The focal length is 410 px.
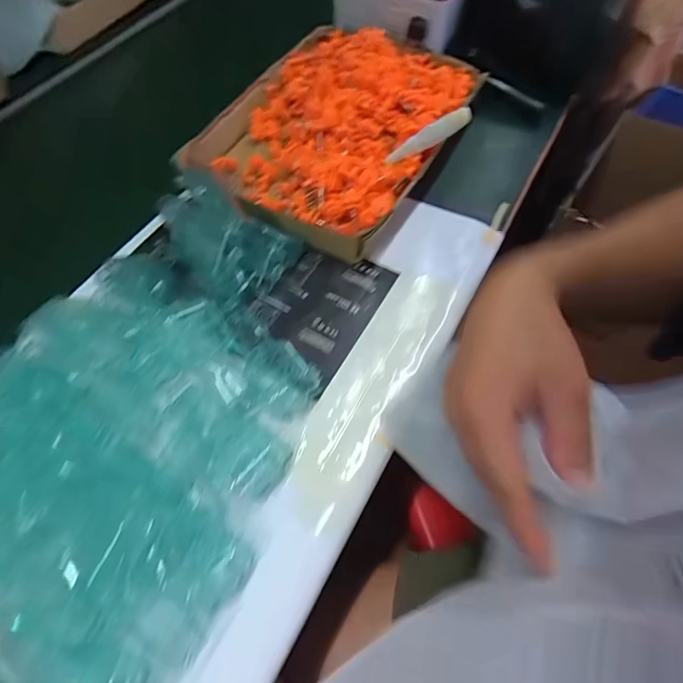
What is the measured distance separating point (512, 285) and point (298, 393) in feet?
0.697

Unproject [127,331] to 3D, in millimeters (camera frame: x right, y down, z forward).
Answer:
(-212, -10, 402)

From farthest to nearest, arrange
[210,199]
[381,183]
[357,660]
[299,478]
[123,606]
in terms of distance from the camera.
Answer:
1. [381,183]
2. [210,199]
3. [299,478]
4. [123,606]
5. [357,660]

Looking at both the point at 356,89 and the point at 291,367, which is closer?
the point at 291,367

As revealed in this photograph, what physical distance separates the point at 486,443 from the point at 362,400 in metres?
0.181

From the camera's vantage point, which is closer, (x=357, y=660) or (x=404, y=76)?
(x=357, y=660)

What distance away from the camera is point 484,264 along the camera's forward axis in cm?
47.7

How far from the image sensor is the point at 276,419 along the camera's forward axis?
0.372 m

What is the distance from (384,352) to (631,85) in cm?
127.7

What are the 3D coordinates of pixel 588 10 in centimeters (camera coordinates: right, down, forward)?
(42.9, -57.4, 70.4)

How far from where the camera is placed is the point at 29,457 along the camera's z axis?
312 millimetres

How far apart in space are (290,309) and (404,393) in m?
0.155

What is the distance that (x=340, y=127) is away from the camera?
20.99 inches

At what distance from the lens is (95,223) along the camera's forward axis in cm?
90.0

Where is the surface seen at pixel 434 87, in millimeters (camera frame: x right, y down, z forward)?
(127, -344, 551)

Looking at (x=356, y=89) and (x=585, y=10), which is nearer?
(x=356, y=89)

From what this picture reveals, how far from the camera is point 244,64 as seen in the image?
0.831 metres

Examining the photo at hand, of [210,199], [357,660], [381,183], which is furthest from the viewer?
[381,183]

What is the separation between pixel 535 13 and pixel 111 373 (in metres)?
0.801

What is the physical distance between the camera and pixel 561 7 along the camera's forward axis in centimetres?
65.8

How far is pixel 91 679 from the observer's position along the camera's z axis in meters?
0.267

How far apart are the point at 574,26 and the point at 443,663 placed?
967 millimetres

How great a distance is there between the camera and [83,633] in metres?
0.278
